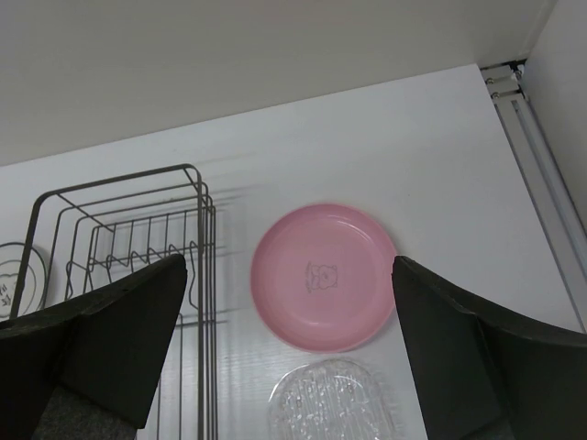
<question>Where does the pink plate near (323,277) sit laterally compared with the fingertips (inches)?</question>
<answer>For the pink plate near (323,277): 1.3 inches to the right.</answer>
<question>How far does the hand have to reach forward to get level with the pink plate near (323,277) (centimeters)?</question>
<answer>About 17.2 centimeters, forward only.</answer>
